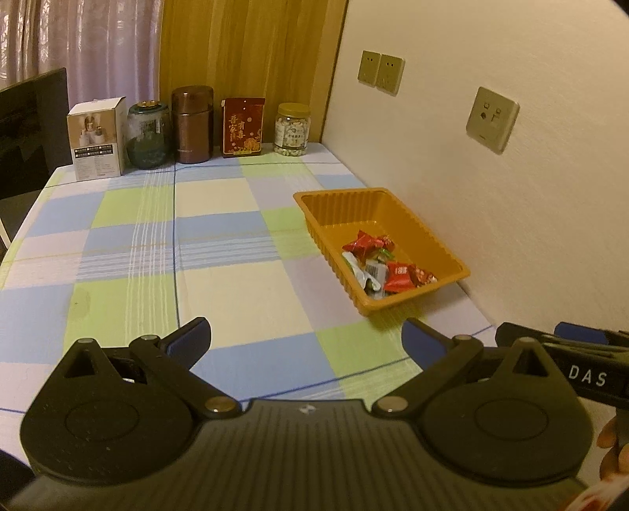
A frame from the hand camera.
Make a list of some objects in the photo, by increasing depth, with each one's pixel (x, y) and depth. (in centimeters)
wall socket: [491, 120], 36.6 cm
red snack bag: [401, 276], 41.9 cm
red snack bag: [422, 277], 45.6 cm
red snack bag: [365, 243], 48.8 cm
white cardboard box: [96, 128], 51.1 cm
wall socket: [391, 68], 55.2 cm
orange plastic basket: [334, 218], 56.5 cm
wall socket: [370, 61], 61.2 cm
brown thermos: [192, 106], 61.6 cm
dark glass jar: [149, 143], 61.8 cm
plastic jar with yellow lid: [292, 124], 74.6 cm

